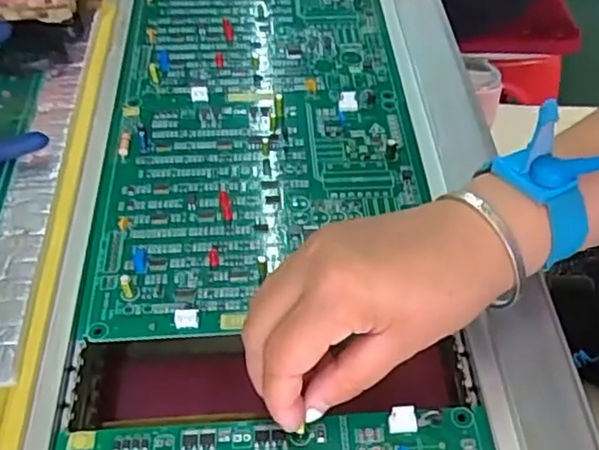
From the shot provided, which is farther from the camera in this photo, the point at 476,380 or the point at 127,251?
the point at 127,251

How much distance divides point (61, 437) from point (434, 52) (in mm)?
339

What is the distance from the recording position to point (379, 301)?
0.809ft

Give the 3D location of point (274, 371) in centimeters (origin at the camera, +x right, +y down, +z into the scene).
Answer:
(-1.0, 5.8, 25.3)

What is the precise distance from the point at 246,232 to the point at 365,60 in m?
0.18

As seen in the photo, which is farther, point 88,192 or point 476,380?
point 88,192

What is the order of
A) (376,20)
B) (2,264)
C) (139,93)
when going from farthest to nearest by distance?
(376,20)
(139,93)
(2,264)

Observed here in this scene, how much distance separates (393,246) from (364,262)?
0.02 meters

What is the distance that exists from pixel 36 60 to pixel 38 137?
0.09 meters

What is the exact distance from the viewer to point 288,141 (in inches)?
16.37

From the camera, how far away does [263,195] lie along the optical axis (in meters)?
0.38

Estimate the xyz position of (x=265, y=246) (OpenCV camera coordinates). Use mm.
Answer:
(-18, 12, 355)

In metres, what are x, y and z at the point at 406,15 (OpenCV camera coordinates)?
(0.081, -0.158, 0.498)

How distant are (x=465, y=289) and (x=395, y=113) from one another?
206mm

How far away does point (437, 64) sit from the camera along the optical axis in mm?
450

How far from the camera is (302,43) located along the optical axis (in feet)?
1.60

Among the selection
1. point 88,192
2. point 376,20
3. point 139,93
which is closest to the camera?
point 88,192

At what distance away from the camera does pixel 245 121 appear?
0.43 meters

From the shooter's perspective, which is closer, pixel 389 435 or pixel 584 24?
pixel 389 435

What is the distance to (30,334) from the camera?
0.978 ft

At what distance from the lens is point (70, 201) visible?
35.9 cm

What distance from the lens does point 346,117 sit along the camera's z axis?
43.1cm

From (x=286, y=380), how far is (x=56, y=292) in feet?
0.44
